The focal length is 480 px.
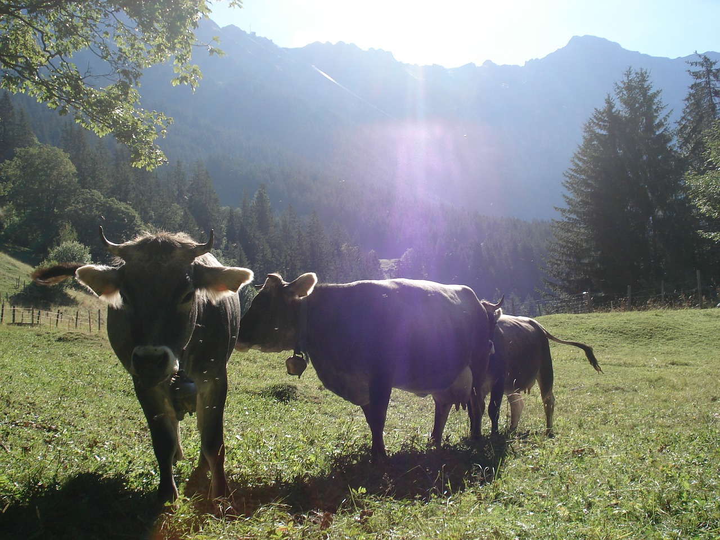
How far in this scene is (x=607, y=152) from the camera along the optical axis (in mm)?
41344

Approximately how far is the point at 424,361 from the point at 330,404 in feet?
15.1

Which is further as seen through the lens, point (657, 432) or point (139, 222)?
point (139, 222)

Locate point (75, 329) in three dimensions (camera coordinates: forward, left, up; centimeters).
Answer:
(2359, 1389, -292)

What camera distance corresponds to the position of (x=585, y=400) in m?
11.2

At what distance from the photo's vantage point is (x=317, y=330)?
20.7ft

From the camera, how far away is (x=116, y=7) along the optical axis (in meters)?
8.12

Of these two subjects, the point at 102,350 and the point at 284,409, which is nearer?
the point at 284,409

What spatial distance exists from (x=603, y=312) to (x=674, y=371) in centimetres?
1629

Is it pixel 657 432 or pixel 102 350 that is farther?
pixel 102 350

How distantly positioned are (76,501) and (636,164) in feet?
151

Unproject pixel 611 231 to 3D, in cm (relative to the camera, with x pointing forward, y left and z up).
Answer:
(3978, -2069, 317)

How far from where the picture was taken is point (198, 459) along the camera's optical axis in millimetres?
5227

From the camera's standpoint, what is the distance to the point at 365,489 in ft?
14.5

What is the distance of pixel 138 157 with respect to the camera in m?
8.71

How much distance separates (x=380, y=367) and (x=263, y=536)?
2.83 metres

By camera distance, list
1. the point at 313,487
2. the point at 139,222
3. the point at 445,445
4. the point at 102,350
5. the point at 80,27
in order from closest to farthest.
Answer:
the point at 313,487, the point at 445,445, the point at 80,27, the point at 102,350, the point at 139,222

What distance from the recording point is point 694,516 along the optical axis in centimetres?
357

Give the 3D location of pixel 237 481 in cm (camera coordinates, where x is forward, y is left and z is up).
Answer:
(461, 117, -202)

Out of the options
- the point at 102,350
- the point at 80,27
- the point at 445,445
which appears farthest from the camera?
the point at 102,350

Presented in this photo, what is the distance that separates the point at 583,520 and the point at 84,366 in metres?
11.6

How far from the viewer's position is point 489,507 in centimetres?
403

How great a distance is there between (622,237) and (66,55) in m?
40.5
